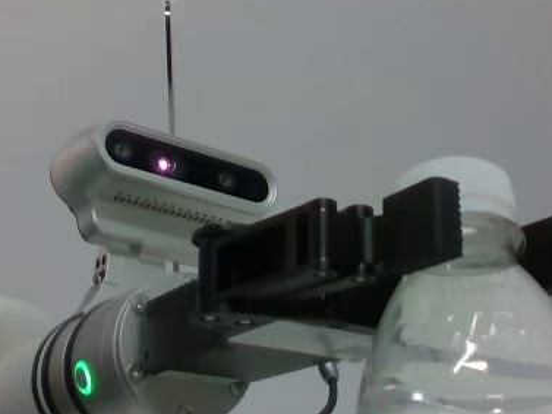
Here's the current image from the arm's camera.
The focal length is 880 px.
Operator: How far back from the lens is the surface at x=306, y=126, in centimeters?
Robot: 76.8 cm
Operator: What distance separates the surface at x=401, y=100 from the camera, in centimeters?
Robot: 78.0 cm
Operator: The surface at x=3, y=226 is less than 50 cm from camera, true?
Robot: No
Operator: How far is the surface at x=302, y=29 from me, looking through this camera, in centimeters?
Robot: 76.2 cm
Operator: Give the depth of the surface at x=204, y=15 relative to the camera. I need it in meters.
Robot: 0.747 m
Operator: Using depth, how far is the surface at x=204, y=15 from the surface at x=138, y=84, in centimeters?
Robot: 8.0 cm
